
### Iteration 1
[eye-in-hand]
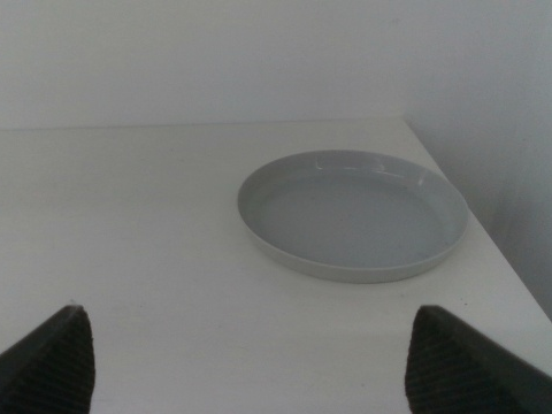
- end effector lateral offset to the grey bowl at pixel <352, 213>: 10.2 centimeters right.

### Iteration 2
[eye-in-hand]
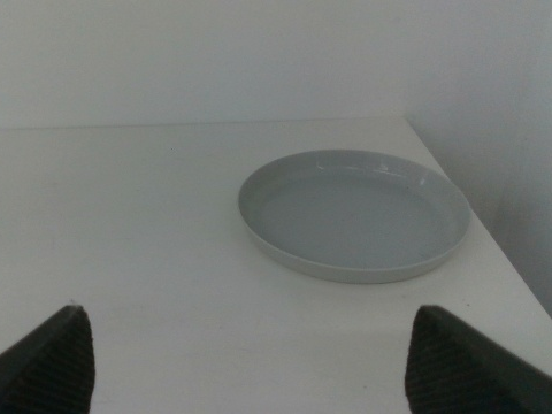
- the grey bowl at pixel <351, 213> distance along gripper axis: 31.3 centimeters.
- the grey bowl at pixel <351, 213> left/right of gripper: Right.
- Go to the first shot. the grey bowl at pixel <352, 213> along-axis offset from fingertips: 31.4 centimeters.
